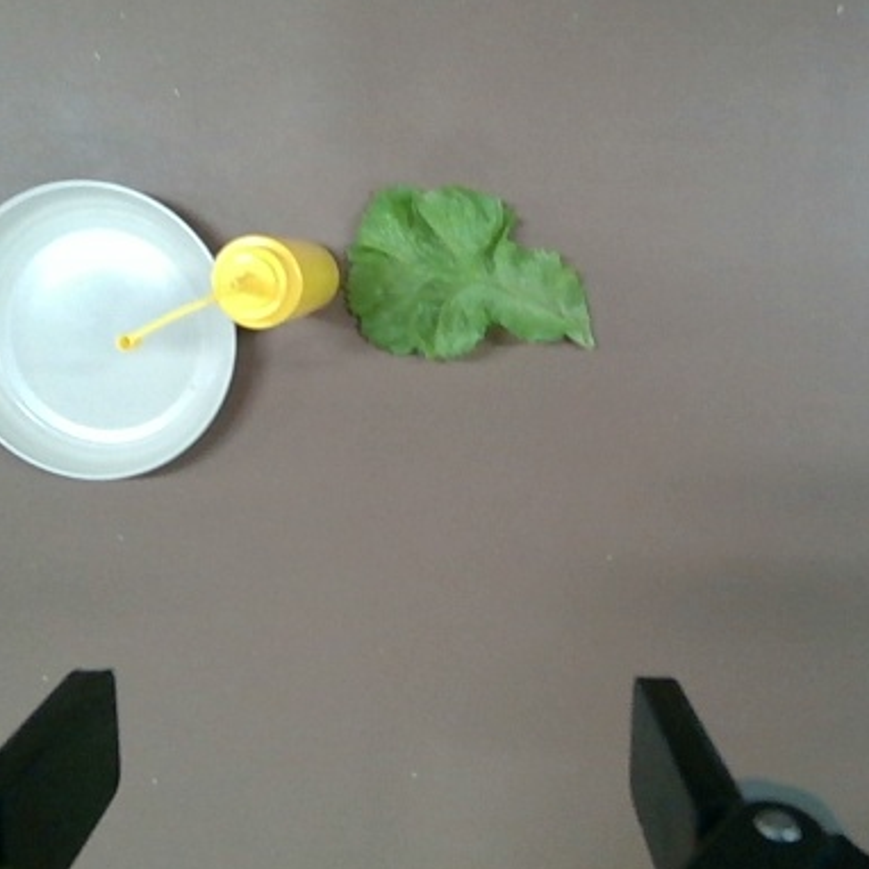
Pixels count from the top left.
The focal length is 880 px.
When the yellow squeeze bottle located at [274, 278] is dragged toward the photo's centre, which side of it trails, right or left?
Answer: left
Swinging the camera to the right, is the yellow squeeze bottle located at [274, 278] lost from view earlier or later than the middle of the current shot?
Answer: earlier
